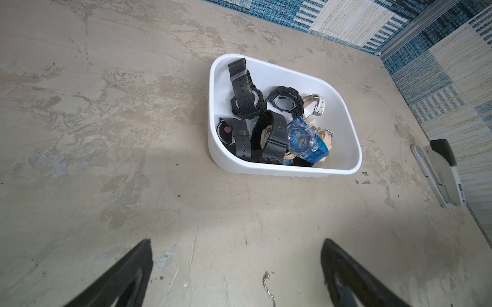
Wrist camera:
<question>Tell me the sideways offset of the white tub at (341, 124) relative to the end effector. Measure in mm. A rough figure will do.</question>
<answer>188 millimetres to the right</answer>
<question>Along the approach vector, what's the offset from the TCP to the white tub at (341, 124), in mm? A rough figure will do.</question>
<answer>Roughly 235 millimetres</answer>
